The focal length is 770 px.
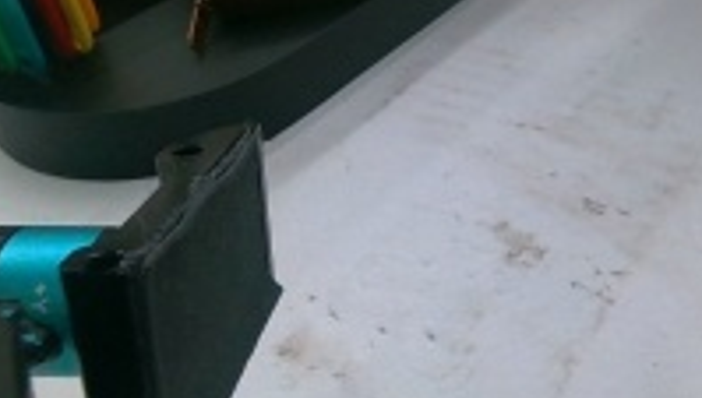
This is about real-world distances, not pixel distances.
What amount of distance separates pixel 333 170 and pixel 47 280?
198mm

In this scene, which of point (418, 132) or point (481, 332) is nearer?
point (481, 332)

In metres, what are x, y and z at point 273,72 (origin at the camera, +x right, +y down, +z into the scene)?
(-0.028, -0.047, 0.288)

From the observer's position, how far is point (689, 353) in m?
0.199

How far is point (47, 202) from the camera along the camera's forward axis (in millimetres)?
291

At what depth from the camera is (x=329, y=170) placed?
0.282 meters

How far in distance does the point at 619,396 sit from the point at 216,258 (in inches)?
5.50

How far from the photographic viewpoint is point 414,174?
0.896ft

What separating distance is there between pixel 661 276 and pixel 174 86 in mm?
217

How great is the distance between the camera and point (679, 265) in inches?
8.77

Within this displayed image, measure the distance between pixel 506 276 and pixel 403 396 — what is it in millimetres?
51

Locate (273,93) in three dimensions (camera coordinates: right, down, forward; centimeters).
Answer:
(-2.8, -4.0, 29.3)

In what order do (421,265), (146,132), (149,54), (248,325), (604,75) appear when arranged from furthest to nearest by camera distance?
(149,54)
(604,75)
(146,132)
(421,265)
(248,325)

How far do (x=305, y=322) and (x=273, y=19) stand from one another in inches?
7.58

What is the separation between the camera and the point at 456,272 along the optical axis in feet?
0.771

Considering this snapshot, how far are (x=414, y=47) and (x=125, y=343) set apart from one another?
0.922 ft

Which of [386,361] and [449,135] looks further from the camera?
[449,135]

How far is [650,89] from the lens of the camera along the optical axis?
0.293 metres

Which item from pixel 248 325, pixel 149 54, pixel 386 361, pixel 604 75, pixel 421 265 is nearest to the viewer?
pixel 248 325

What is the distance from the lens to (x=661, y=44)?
12.51 inches

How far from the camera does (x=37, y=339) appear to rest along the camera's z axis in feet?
0.281

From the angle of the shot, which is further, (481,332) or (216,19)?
(216,19)

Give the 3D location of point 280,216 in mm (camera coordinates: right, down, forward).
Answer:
(-23, 6, 267)
